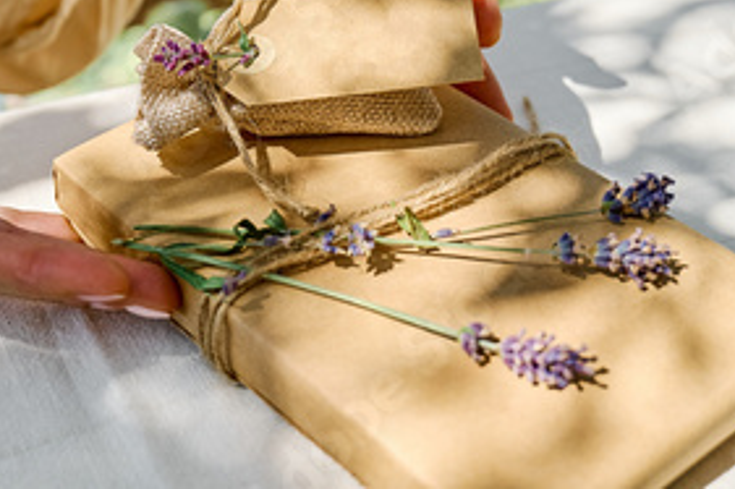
does the twine string located at (x=380, y=226) exceed 0.4 meters in distance from the camera
(A) No
(B) Yes
Answer: (B) Yes
I want to know how far the twine string located at (x=380, y=226) is from the dried lavender sprig located at (x=472, y=338).
(A) 0.060 meters
(B) 0.035 meters
Answer: (A) 0.060 meters
So how far is the point at (x=173, y=200) from the point at (x=657, y=273)?
(A) 0.160 meters
(B) 0.337 meters
(C) 0.076 meters
Answer: (A) 0.160 meters
Say the depth of the dried lavender sprig located at (x=472, y=338).
(A) 1.037 meters
(B) 0.520 meters
Answer: (B) 0.520 meters
How far is the point at (x=354, y=351) from where the picture was taken?
(A) 0.527 meters
(B) 0.267 meters
Answer: (A) 0.527 meters
